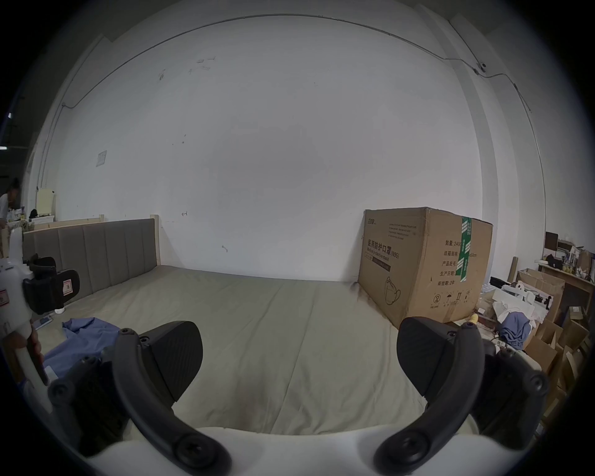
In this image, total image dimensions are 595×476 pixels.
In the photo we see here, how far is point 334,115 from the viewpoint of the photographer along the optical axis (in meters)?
1.026

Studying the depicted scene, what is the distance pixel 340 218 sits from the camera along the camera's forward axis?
112.4cm

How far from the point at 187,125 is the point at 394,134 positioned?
158.2cm

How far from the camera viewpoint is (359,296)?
0.925m

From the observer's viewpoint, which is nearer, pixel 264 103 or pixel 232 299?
pixel 232 299

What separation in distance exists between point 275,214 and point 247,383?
0.937 m

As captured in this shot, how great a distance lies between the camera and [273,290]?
937 millimetres

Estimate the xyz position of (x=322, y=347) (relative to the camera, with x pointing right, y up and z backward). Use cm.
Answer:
(8.1, -35.5, -50.2)

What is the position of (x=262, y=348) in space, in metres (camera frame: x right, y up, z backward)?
(-0.110, -0.344, -0.475)

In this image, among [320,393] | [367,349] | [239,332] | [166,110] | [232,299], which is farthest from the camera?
[166,110]

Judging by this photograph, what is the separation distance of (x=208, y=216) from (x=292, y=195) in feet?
1.937

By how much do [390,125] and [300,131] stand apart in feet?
2.257

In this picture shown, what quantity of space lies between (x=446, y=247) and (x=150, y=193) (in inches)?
74.45

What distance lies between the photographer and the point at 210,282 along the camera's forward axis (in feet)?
3.125

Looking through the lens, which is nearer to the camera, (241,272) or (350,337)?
(350,337)

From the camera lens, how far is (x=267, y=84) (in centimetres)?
98.7

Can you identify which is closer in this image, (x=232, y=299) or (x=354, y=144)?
(x=232, y=299)

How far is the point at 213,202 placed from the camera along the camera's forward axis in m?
1.100

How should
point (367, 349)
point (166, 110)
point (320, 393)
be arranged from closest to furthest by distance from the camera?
point (320, 393)
point (367, 349)
point (166, 110)

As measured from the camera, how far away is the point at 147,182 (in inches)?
41.81

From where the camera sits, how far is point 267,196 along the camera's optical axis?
1100mm

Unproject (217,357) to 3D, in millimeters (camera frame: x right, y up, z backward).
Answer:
(-232, -345, -401)

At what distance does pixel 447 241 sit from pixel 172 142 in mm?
1816
